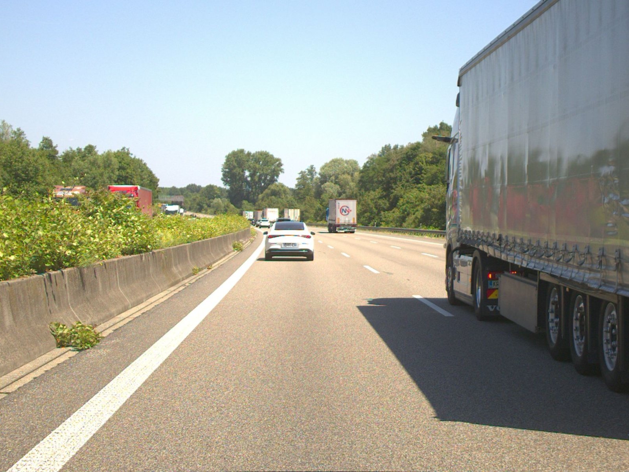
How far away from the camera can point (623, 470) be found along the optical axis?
825cm

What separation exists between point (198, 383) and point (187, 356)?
2.36m

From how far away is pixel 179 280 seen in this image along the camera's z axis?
29530mm

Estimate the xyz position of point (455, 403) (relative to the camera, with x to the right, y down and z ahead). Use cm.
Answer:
(117, 138, 1122)

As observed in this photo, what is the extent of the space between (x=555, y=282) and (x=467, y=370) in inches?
147

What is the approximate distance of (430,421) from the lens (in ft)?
33.2

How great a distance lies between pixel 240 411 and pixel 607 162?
404 centimetres

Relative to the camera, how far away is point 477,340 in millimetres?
16888

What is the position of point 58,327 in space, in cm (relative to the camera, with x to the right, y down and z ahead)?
(-297, 106, 1565)

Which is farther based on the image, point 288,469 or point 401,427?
point 401,427

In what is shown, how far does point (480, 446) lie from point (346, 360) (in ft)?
17.6

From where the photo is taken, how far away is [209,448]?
887 cm

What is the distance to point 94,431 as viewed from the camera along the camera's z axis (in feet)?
31.2

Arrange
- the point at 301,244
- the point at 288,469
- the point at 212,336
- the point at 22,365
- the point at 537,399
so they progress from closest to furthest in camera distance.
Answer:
the point at 288,469 < the point at 537,399 < the point at 22,365 < the point at 212,336 < the point at 301,244

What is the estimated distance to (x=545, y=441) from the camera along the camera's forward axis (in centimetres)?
927

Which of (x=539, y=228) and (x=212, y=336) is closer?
(x=539, y=228)

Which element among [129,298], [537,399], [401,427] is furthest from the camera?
[129,298]

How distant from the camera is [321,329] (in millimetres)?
18135

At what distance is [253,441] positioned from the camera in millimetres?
9183

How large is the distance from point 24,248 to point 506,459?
7229 mm

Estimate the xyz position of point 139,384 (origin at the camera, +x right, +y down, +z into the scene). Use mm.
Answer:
(-1585, 1329, 12176)

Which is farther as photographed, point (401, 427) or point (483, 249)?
point (483, 249)

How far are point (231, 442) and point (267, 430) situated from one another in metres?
0.61
